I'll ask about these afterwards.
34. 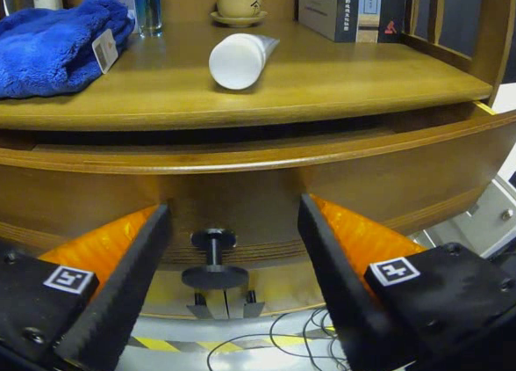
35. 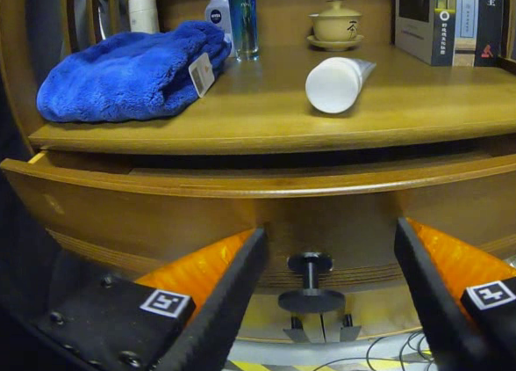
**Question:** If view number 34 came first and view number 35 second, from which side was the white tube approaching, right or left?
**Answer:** left

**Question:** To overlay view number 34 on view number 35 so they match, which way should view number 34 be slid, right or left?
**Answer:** right

